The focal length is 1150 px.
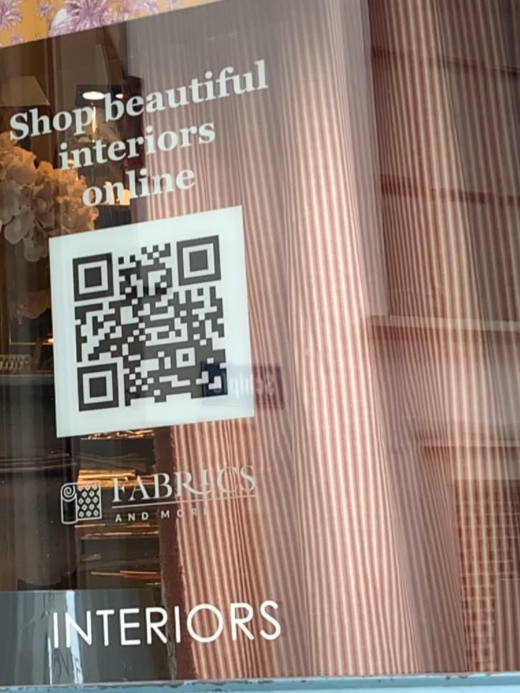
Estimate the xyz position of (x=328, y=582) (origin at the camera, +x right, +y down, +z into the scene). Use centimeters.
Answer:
(7, 24, 116)

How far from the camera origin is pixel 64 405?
1150 mm

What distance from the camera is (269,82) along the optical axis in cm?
129

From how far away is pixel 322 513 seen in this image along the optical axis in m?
1.17

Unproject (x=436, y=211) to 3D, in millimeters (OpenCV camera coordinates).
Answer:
(183, -140, 1237)

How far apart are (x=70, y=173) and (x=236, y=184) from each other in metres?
0.19

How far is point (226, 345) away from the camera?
1.10m

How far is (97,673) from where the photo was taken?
1146 mm

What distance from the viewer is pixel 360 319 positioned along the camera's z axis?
118 cm

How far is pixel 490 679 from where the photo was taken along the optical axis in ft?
3.06

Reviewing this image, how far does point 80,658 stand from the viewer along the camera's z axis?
1.15 m

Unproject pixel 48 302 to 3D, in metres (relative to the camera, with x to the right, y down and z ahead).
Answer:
(-0.22, -0.05, 1.19)

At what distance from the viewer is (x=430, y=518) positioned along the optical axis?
45.7 inches
